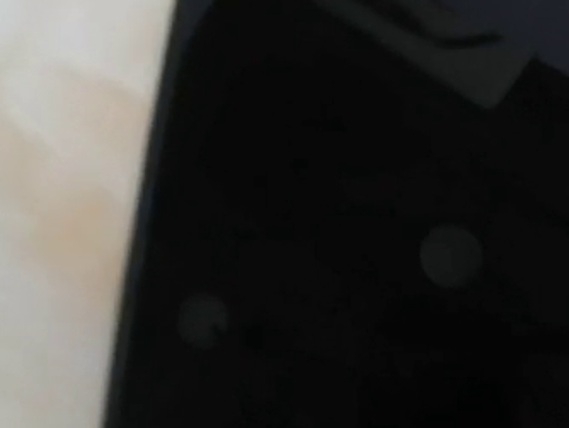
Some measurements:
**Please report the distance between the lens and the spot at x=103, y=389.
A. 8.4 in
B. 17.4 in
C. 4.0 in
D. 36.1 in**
C

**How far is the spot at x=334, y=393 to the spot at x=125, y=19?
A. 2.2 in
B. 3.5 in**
A

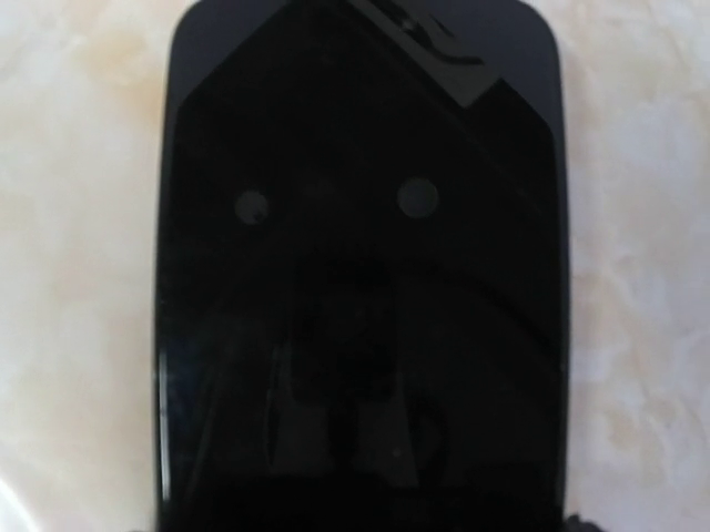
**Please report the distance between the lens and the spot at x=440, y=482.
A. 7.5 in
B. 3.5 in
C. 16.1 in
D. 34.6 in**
B

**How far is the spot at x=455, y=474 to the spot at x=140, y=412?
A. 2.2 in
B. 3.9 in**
A

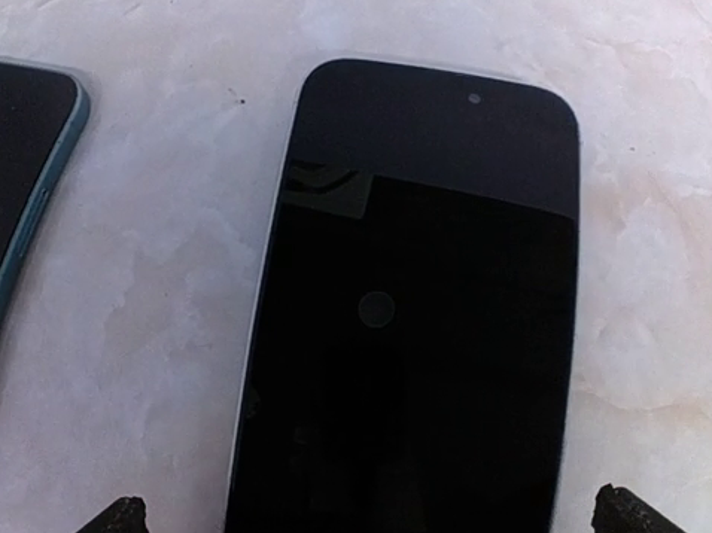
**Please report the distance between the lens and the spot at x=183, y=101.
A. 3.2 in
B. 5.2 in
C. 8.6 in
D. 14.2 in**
B

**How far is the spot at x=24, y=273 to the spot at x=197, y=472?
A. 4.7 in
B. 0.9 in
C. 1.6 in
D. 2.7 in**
D

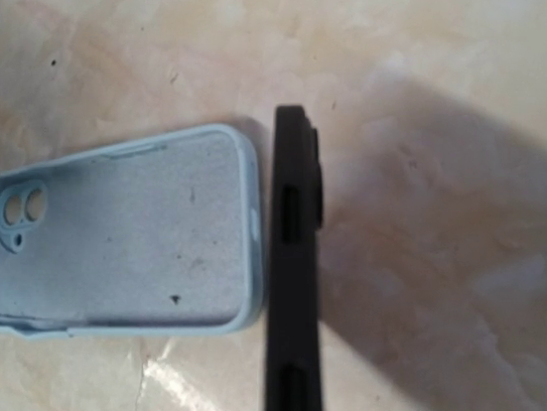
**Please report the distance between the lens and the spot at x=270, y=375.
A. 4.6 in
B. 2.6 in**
B

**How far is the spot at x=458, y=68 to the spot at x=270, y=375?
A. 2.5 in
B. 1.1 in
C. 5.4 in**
C

